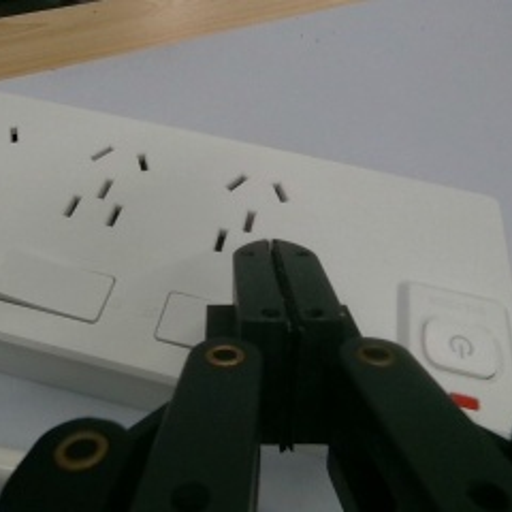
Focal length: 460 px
Once the image is turned upside down by a half-turn rotation, is the power strip on the left or right of the power switch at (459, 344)?
Answer: right
Working right-to-left across the frame, which of the power switch and the power strip gets handled last, the power switch or the power strip?
Answer: the power strip
